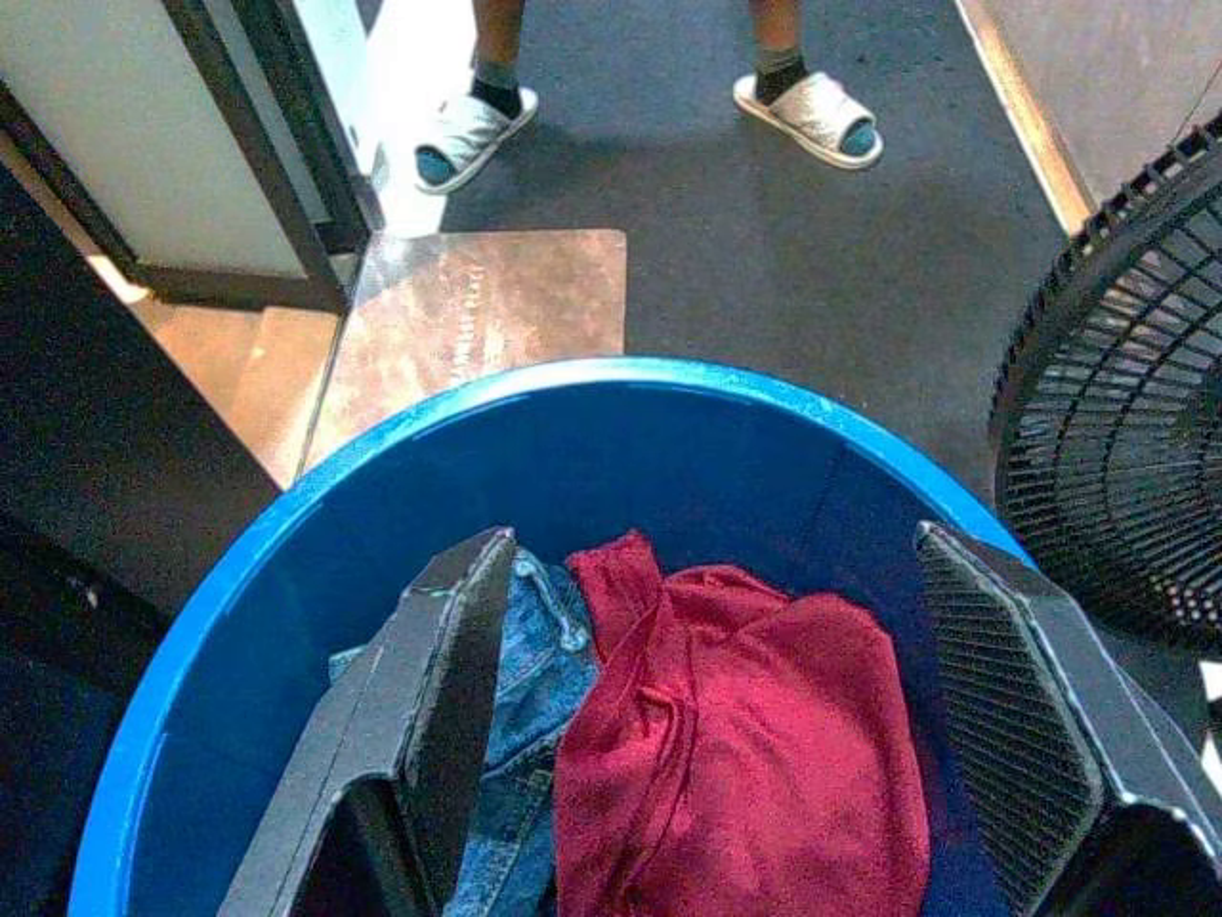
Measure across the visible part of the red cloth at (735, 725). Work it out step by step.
Actual size ≈ 14.1 cm
Edges: (571, 725), (907, 725)
Apparent size = 907 − 571 = 336 px
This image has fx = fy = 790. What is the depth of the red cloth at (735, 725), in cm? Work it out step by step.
Depth = focal length × actual size / apparent size = 790 × 14.1 / 336 = 33.2 cm
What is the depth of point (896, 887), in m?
0.325
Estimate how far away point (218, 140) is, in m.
0.883
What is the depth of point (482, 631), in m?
0.098
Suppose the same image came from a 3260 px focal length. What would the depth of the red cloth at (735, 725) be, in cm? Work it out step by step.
Depth = focal length × actual size / apparent size = 3260 × 14.1 / 336 = 136.8 cm
